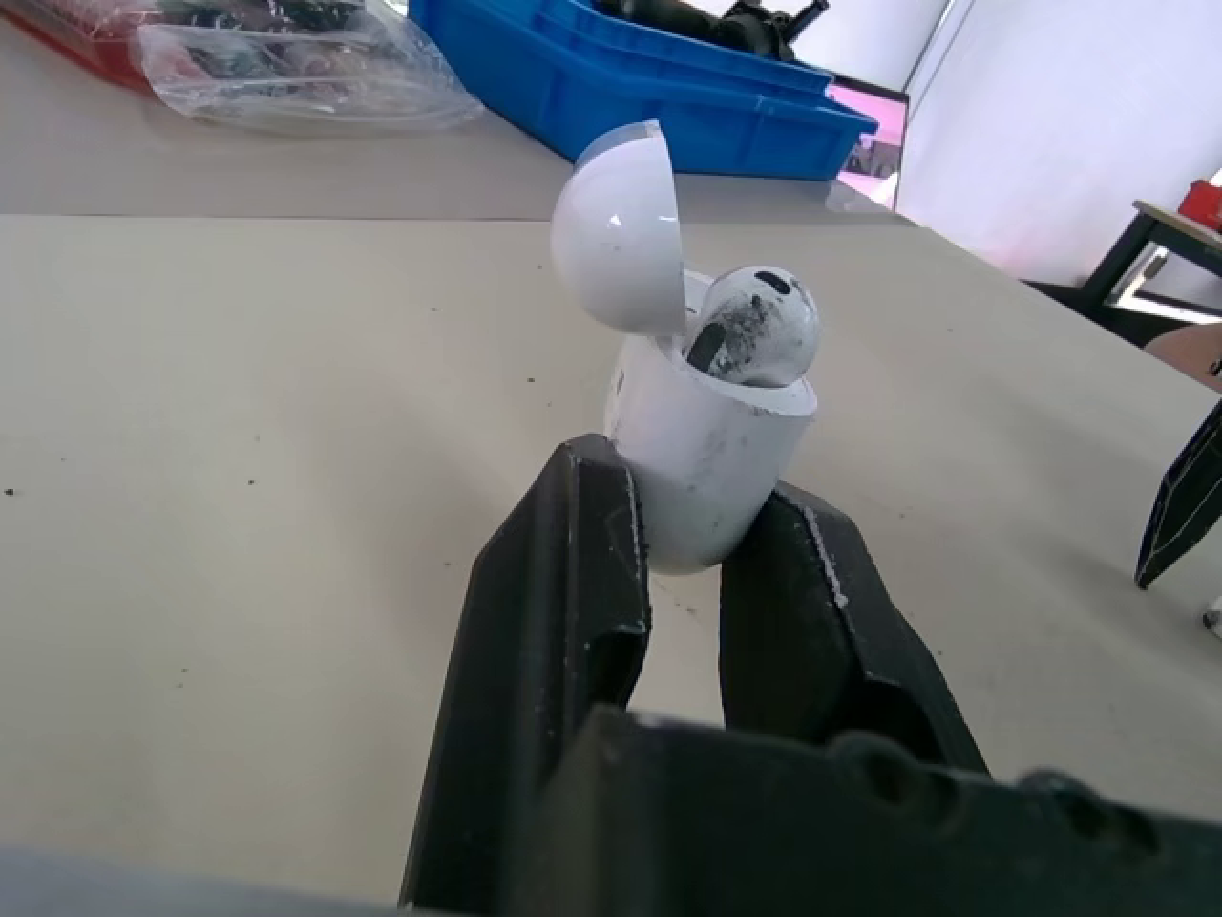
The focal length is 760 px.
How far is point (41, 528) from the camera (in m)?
0.152
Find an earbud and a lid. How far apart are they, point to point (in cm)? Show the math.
Earbud: pixel (757, 329), depth: about 7.6 cm
Lid: pixel (617, 247), depth: about 7.4 cm
Difference in the image plane: about 1.6 cm
Depth difference = 7.6 - 7.4 = 0.2 cm
Straight-line distance = sqrt(difference in the image plane^2 + depth difference^2) = sqrt(1.6^2 + 0.2^2) = 1.6 cm
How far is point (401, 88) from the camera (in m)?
0.387
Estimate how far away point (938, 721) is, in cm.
6.1
